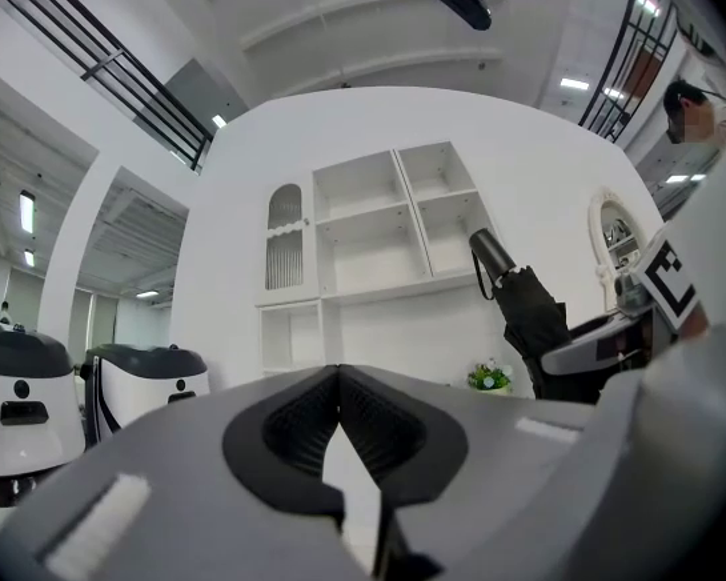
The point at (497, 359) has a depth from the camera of 79.2 centimeters.
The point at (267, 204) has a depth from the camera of 86.1 centimeters.
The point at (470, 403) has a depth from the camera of 7.2 centimeters.
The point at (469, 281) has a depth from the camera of 77.7 centimeters.
